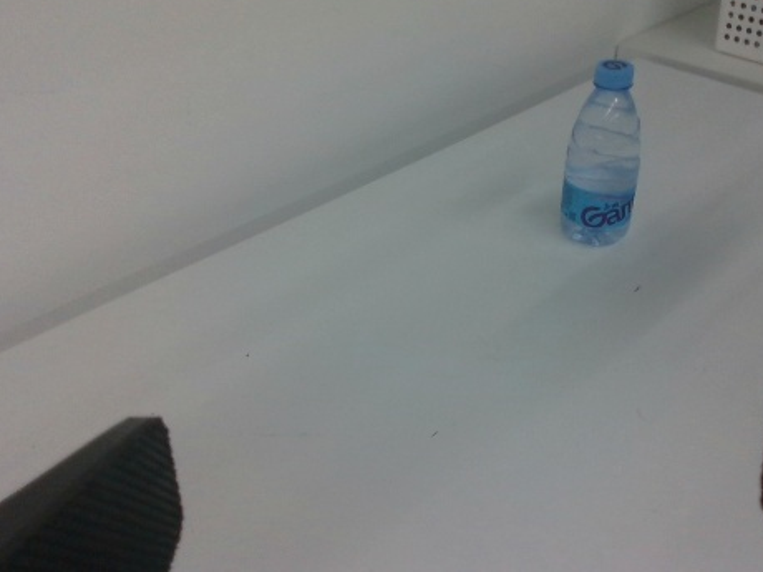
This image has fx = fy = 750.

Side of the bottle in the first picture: right.
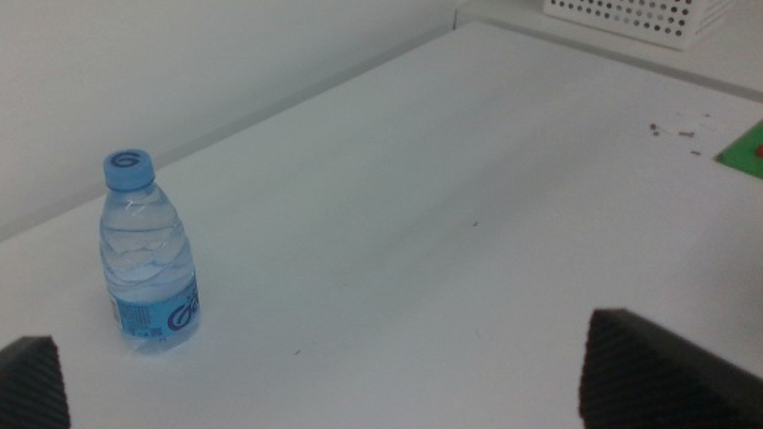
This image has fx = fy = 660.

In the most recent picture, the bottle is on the left.
